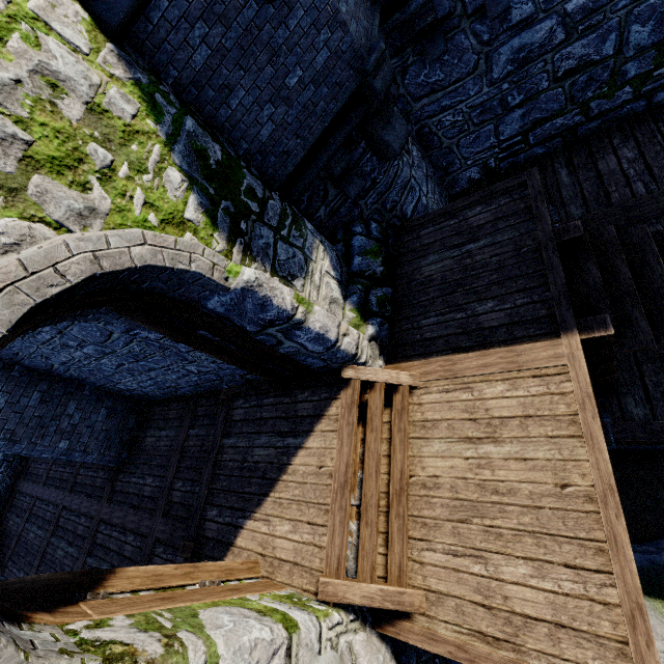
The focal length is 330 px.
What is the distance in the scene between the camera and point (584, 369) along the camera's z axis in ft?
11.6

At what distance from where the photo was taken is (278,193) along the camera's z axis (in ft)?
15.3

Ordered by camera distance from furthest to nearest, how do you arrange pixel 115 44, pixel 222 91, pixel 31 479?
pixel 31 479 > pixel 222 91 > pixel 115 44

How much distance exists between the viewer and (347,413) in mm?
4531

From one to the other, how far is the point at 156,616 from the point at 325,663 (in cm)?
164

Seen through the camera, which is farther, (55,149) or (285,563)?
(285,563)

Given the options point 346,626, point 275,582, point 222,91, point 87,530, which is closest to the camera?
point 346,626

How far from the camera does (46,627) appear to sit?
2283mm

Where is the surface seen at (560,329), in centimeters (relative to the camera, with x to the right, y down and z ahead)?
(265, -3, 385)

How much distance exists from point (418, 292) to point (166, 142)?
3.90 metres

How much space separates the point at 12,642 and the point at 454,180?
31.8 ft

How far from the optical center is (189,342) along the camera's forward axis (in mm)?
4207

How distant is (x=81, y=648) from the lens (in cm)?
210

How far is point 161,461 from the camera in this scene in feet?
26.2

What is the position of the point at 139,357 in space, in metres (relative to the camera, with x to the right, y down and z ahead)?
(-3.64, 0.48, 6.29)

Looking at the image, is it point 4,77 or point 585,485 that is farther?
point 585,485

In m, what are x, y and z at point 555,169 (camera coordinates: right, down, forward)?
(4.79, -3.48, 7.12)

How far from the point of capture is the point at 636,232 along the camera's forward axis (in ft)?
14.3

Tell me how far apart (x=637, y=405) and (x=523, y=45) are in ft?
20.4

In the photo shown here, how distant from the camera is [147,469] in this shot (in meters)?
8.22

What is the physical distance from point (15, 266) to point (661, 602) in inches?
297

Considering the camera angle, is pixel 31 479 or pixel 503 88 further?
pixel 31 479

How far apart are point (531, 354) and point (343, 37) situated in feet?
14.8
